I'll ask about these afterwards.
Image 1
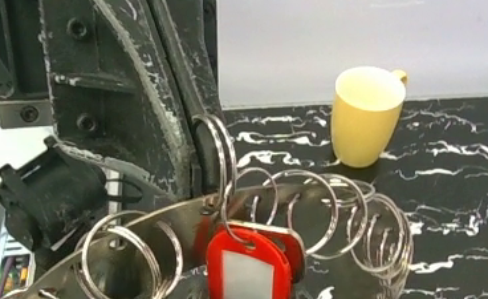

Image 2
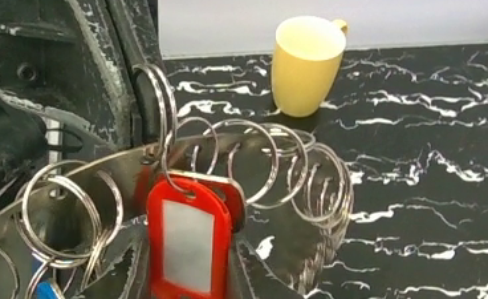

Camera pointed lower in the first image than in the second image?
No
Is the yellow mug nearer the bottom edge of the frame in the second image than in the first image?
No
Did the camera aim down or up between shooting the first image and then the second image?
Down
